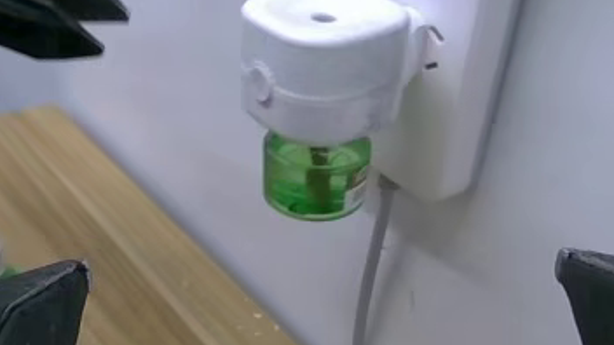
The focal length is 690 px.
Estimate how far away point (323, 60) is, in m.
0.226
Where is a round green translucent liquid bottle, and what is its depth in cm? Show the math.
Location: (313, 182)
Edges: (264, 175), (365, 181)
Apparent size = sqrt((365 - 264)^2 + (181 - 175)^2) = 101 px
Actual size ≈ 3.9 cm
Depth = focal length * actual size / apparent size = 690 * 3.9 / 101 = 26.6 cm
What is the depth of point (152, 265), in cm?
54.3
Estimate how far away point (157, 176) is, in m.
0.620
